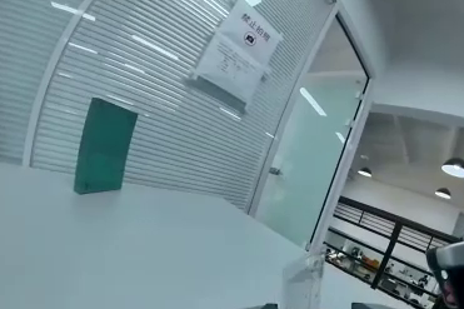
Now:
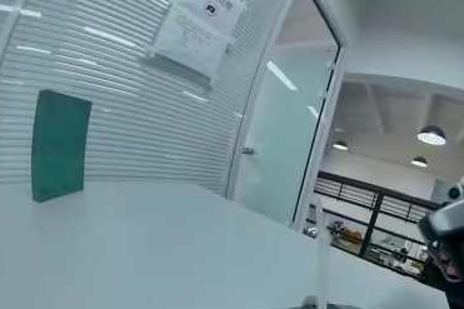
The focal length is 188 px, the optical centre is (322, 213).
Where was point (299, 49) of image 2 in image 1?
[331, 78]
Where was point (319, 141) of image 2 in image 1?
[343, 167]
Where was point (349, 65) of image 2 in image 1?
[377, 96]
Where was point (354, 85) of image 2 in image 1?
[381, 115]
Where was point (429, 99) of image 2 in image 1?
[455, 132]
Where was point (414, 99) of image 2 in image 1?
[440, 131]
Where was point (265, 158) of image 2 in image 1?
[290, 179]
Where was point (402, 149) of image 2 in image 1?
[425, 179]
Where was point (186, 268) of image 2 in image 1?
[206, 271]
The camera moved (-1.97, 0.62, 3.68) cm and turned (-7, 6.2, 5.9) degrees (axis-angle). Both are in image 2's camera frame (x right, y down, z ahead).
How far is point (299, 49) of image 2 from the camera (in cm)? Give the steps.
In image 1: (331, 78)
Lens distortion: too large to triangulate
Depth by eye ≈ 162.1 cm
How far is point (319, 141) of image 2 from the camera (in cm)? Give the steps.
In image 1: (343, 167)
Lens distortion: small
With the camera's turn undone = (343, 167) rotated by (7, -6.2, -5.9) degrees = (317, 141)
Parallax in x = 317 − 319 = -2 px, too small to triangulate
Depth by eye ≈ 180.1 cm
